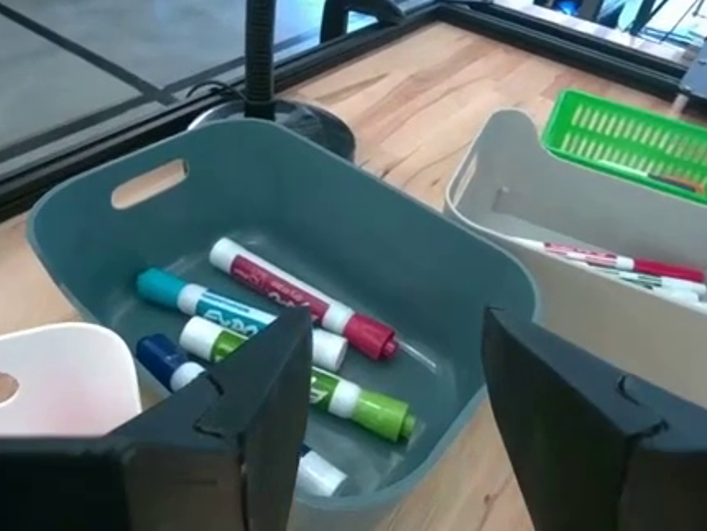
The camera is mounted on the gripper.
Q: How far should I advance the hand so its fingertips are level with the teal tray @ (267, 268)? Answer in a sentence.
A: Counting only the direction the gripper points, the teal tray @ (267, 268) is ahead of the jaw tips by 191 millimeters.
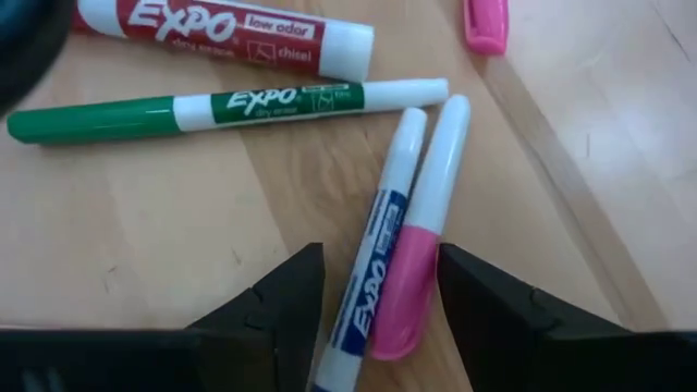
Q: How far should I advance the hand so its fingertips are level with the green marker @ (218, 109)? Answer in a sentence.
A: Counting only the direction the gripper points, the green marker @ (218, 109) is ahead of the jaw tips by 14 millimeters.
